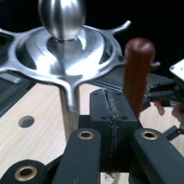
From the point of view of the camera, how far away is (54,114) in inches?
24.10

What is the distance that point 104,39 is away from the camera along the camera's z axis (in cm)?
14.4

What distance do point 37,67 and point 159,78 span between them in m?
1.60

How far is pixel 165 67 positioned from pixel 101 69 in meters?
1.55

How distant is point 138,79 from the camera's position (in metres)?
0.14

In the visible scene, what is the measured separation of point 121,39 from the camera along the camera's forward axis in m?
1.59

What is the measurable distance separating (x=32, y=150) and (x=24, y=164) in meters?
0.50

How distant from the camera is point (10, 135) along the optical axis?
55.1 centimetres

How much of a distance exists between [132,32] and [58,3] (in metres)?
1.48

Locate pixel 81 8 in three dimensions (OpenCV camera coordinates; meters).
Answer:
(-0.007, -0.055, 0.123)

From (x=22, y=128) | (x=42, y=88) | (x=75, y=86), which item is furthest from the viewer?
(x=42, y=88)

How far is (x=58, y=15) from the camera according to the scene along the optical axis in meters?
0.12

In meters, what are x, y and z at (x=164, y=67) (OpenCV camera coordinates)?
(0.588, -0.199, 1.548)

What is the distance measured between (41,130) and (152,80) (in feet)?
4.10

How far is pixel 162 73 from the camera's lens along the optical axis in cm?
159.1

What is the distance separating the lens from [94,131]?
2.80 inches

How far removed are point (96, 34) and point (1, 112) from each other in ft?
5.17

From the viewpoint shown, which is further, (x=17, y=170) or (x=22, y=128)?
(x=22, y=128)

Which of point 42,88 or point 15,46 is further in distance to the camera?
point 42,88

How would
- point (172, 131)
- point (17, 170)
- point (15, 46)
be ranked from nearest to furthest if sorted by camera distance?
1. point (17, 170)
2. point (15, 46)
3. point (172, 131)

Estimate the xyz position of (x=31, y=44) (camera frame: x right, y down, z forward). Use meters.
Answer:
(-0.044, -0.034, 0.136)

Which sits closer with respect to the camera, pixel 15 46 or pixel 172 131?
pixel 15 46

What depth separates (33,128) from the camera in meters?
0.57
